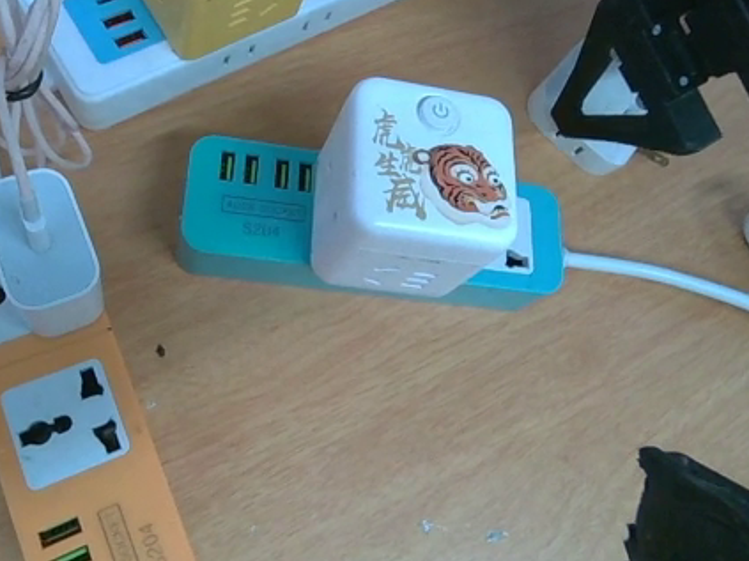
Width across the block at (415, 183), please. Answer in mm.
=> 71 millimetres
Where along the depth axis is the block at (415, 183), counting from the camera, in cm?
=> 21.6 centimetres
